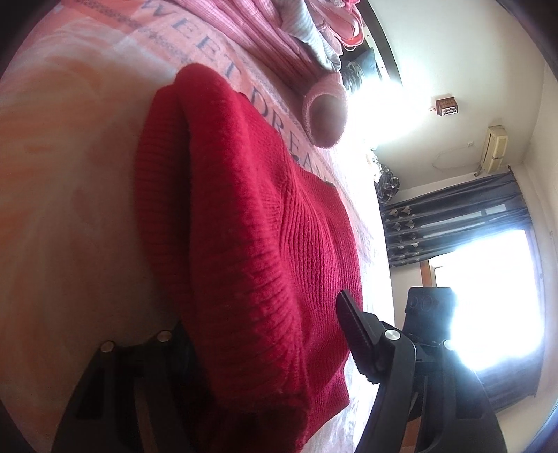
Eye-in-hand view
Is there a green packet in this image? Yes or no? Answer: No
closer to camera: point (381, 77) or point (200, 192)? Answer: point (200, 192)
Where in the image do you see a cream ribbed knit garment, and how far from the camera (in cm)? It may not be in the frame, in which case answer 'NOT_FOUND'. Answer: NOT_FOUND
How far is point (398, 291) from where the picture was taken, in cm? Just the number. Answer: 242.3
Locate a red knit sweater and estimate the distance from the camera (cm). It may not be in the frame, in which case answer 'NOT_FOUND'. Answer: (244, 216), 7.5cm
